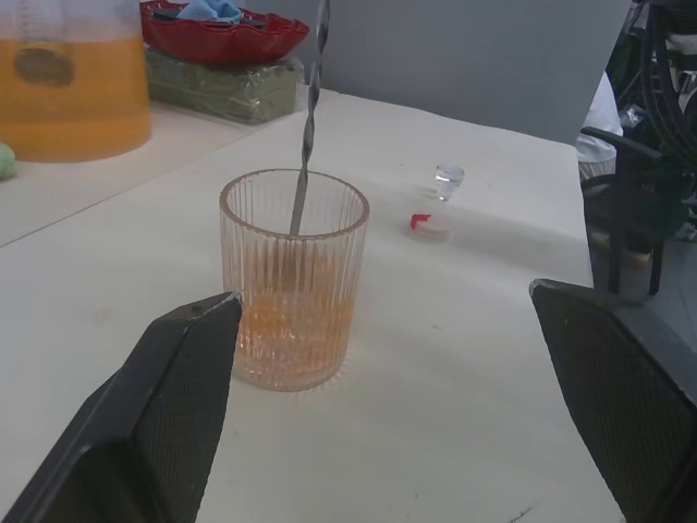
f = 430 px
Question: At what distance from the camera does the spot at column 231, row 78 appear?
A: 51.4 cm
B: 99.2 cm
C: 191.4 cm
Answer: A

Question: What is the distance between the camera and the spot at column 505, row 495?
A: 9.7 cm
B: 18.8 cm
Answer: B

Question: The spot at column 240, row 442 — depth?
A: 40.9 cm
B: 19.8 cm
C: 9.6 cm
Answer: B

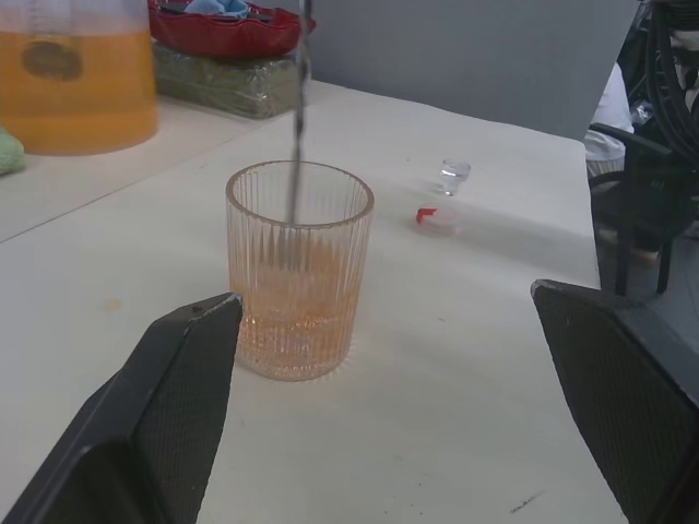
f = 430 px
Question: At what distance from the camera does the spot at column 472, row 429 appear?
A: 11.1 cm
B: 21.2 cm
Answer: B

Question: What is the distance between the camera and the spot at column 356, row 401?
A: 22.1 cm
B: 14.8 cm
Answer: A

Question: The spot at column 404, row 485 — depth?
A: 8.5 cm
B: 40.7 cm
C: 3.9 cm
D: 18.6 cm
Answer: D

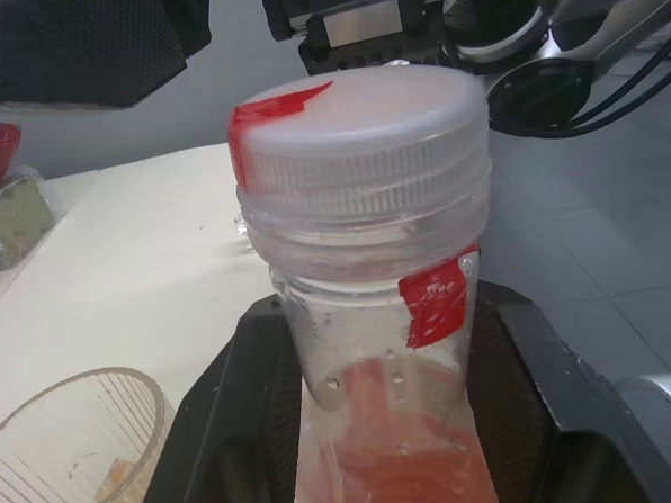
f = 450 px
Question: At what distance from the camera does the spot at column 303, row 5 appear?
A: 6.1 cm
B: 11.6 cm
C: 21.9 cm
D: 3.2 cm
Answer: B

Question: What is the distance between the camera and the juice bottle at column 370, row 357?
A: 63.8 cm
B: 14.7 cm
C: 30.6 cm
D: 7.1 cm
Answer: D

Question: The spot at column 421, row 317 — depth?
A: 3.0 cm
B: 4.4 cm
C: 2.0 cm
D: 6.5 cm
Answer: D

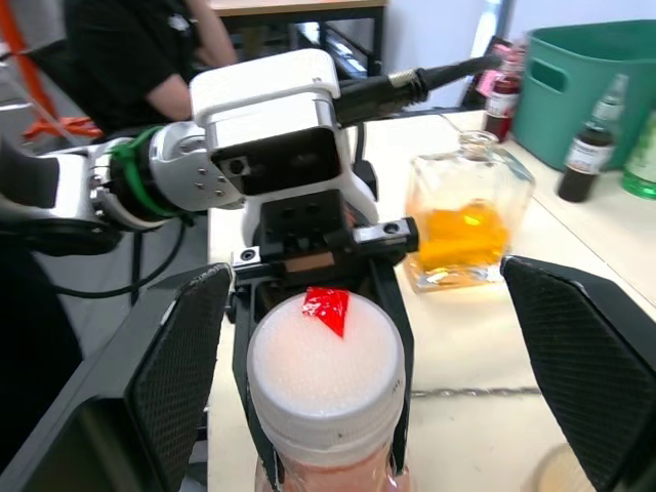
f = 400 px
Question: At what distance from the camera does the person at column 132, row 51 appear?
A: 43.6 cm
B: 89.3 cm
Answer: B

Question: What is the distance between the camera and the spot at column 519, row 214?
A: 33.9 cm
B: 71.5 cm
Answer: A

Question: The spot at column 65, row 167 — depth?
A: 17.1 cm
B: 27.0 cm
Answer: B

